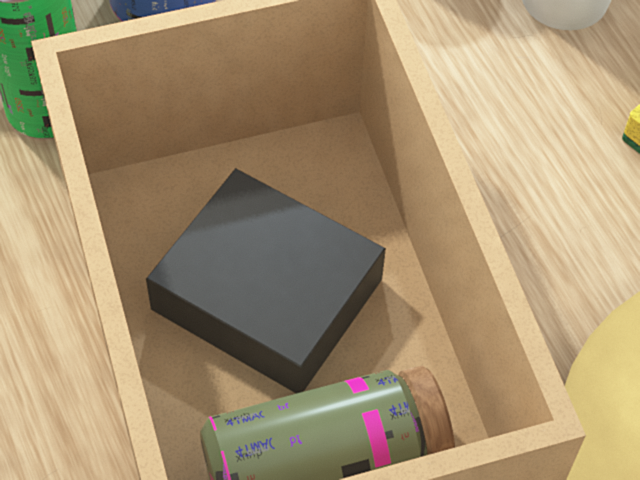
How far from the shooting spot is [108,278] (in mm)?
680

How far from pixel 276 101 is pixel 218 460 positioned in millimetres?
249

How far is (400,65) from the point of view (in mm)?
760

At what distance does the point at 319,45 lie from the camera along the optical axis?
816 millimetres

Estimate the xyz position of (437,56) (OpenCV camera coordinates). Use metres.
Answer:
(0.077, -0.120, 0.913)

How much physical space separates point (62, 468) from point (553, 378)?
27.4 cm

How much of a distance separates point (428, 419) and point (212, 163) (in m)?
0.237

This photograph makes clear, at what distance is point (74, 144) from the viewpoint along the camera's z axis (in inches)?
28.43

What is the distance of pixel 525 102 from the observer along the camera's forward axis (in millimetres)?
894

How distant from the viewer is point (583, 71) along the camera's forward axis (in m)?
0.909

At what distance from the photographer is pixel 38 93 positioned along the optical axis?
2.716ft

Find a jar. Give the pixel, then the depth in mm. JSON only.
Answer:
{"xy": [331, 430], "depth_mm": 702}

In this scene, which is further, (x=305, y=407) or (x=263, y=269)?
(x=263, y=269)

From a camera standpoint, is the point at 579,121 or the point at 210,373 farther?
the point at 579,121

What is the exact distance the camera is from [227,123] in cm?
85.3

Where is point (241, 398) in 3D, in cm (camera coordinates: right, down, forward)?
(-4.4, 8.8, 77.6)

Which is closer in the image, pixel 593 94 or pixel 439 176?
pixel 439 176

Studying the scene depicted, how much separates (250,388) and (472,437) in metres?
0.126
